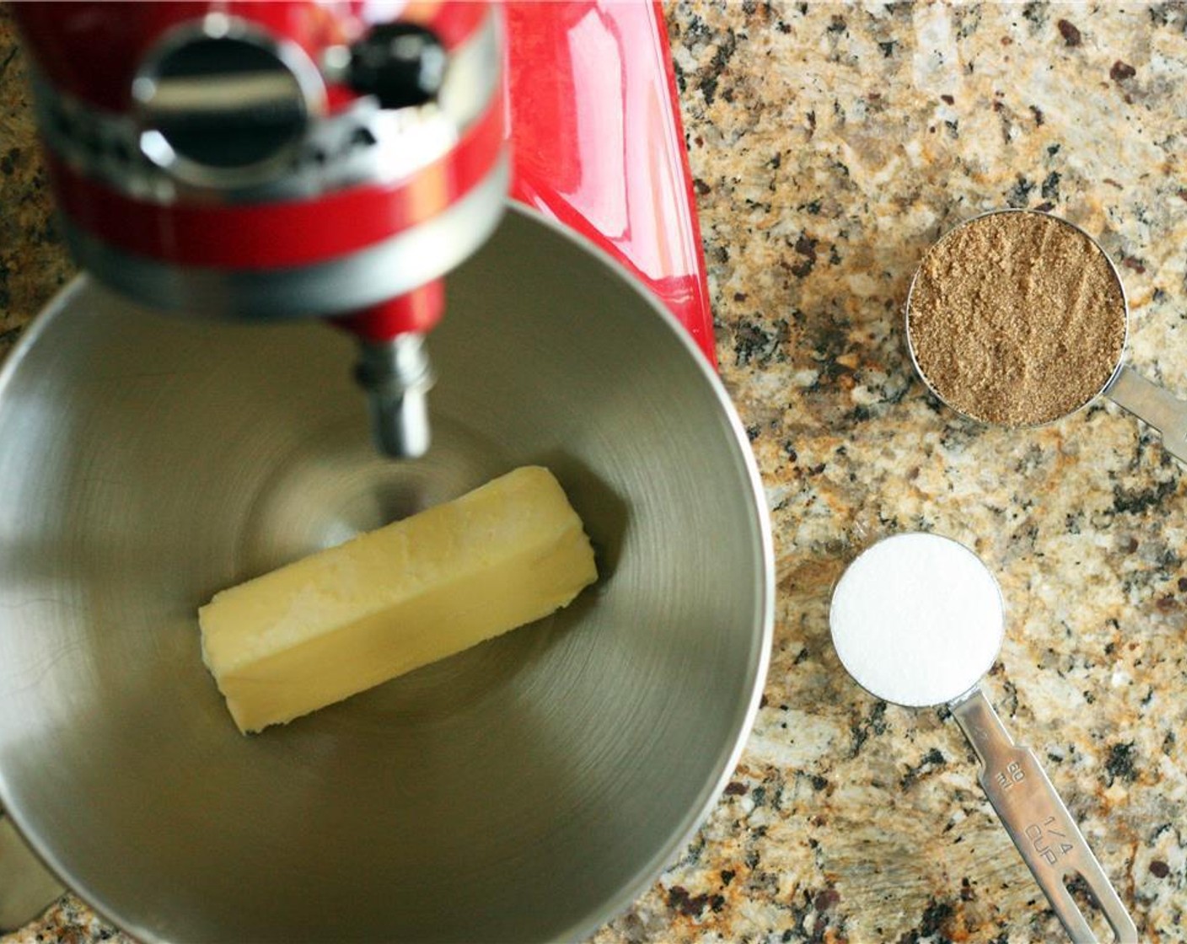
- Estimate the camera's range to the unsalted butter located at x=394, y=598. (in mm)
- 613 mm.
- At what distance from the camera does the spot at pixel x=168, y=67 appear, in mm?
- 370 mm.
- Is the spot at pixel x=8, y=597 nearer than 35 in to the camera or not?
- Yes.
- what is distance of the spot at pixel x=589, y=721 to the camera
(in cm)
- 62.3 cm.
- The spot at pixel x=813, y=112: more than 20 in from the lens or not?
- Yes.
